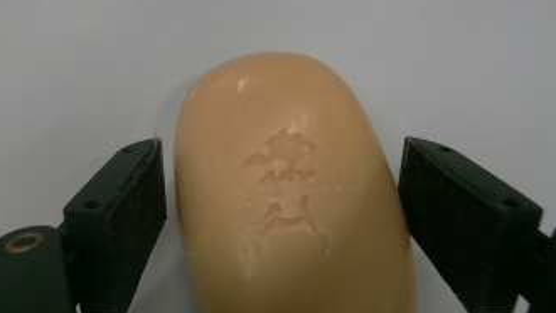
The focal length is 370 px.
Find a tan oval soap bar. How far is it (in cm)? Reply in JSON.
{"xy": [295, 233], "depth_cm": 7.6}
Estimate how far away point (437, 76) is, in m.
0.130
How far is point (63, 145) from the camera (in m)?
0.122
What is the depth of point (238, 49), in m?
0.134
